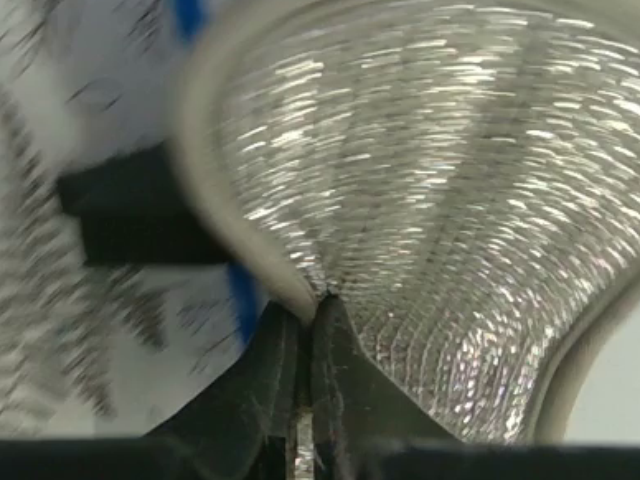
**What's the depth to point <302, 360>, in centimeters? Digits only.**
11.2

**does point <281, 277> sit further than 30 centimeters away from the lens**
No.

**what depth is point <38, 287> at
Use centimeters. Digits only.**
14.2

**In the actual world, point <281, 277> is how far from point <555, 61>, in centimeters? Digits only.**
6.3

